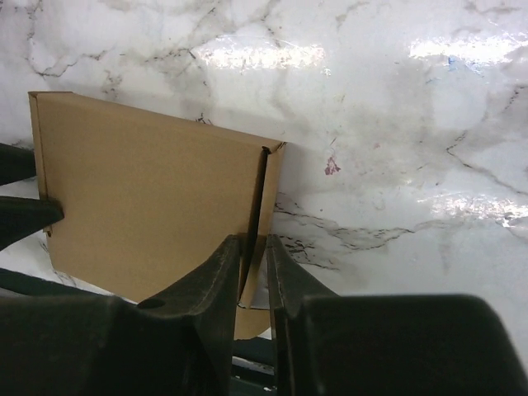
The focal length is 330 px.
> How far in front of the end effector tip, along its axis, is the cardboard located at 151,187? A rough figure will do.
3 centimetres.
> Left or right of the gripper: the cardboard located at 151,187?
Left.
